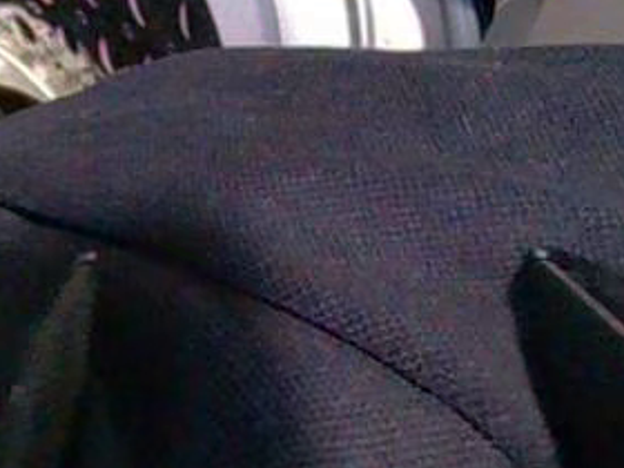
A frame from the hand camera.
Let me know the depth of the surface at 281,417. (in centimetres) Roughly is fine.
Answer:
9cm
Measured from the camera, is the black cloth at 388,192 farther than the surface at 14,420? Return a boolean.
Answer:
True
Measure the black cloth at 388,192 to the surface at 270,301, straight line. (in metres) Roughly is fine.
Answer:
0.02m
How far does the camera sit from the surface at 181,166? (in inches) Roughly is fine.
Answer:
5in
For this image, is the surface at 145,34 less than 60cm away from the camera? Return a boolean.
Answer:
True
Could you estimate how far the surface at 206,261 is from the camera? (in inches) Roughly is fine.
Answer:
4in
